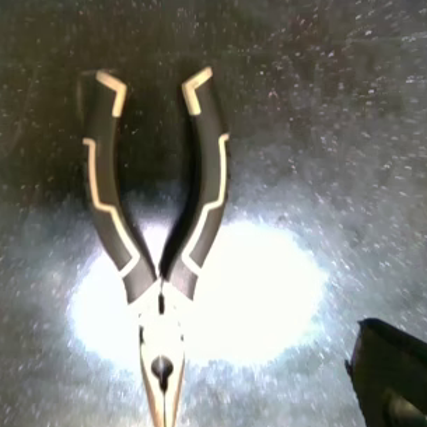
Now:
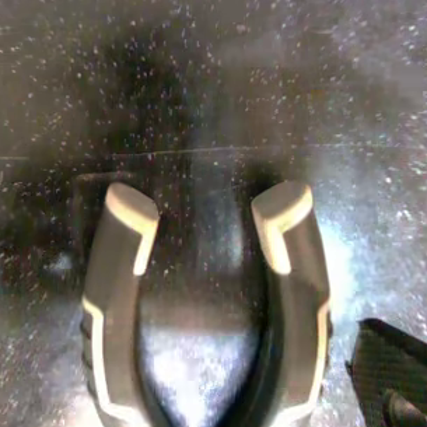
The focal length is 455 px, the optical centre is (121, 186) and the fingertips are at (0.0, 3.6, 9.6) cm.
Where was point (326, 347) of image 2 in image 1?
[226, 164]
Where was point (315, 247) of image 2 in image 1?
[214, 100]
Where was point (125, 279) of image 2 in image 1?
[107, 118]
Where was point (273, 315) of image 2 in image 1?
[196, 150]
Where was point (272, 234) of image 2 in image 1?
[188, 90]
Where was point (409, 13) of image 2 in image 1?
out of view
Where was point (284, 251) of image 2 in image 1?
[196, 100]
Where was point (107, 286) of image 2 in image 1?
[97, 127]
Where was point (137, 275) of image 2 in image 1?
[115, 116]
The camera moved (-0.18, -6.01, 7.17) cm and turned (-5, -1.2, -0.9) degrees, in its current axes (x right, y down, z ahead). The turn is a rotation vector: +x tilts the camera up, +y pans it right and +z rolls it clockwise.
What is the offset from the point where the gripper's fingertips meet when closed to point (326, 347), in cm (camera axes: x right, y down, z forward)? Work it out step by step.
In image 1: (226, 164)
Lens distortion: small
Corrected for the turn = (226, 164) rotated by (5, 1.2, 0.9) degrees = (238, 125)
Shift in y = 125 - 347 = -222 px
Pixels from centre = 125 - 186 = -61 px
Depth = (focal length * move down - pixels from centre * move ahead) / shift = (455 * (-6.01) - (-61) * 7.17) / (-222) = (-2734.55 - (-437.37)) / (-222) = -2297.18 / (-222) = 10.3 cm
Right of the camera = (x - centre x) * depth / focal length = (326 - 121) * 10.3 / 455 = 4.6 cm
Down from the camera = (y - centre y) * depth / focal length = (347 - 186) * 10.3 / 455 = 3.6 cm
Offset = (right, down, depth) - fingertips = (4.6, 3.6, 10.3) - (0.0, 3.6, 9.6) = (4.6, 0.0, 0.7) cm
Would closing now pinch that exact spot? maybe
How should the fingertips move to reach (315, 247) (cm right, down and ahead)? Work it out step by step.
In image 1: (214, 100)
Lens distortion: small
Corrected for the turn = (214, 100) rotated by (5, 1.2, 0.9) degrees = (228, 59)
Shift in y = 59 - 247 = -188 px
Pixels from centre = 59 - 186 = -127 px
Depth = (focal length * move down - pixels from centre * move ahead) / shift = (455 * (-6.01) - (-127) * 7.17) / (-188) = (-2734.55 - (-910.59)) / (-188) = -1823.96 / (-188) = 9.7 cm
Right of the camera = (x - centre x) * depth / focal length = (315 - 121) * 9.7 / 455 = 4.1 cm
Down from the camera = (y - centre y) * depth / focal length = (247 - 186) * 9.7 / 455 = 1.3 cm
Offset = (right, down, depth) - fingertips = (4.1, 1.3, 9.7) - (0.0, 3.6, 9.6) = (4.1, -2.3, 0.1) cm
Would closing now pinch that exact spot? no
